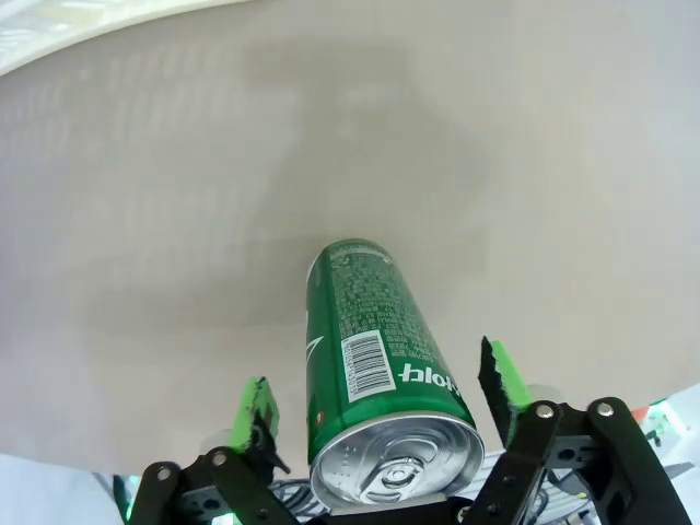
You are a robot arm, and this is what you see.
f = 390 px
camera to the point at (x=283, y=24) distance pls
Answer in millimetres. It's about 163 mm away.
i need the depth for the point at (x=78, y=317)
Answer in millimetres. 218 mm.
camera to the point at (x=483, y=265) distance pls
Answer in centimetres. Around 23.1 cm.
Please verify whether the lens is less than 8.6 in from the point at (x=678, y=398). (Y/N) N.
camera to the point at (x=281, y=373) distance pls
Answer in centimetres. The camera is 25.1 cm from the point at (x=281, y=373).
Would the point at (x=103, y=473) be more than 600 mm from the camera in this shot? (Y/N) N.
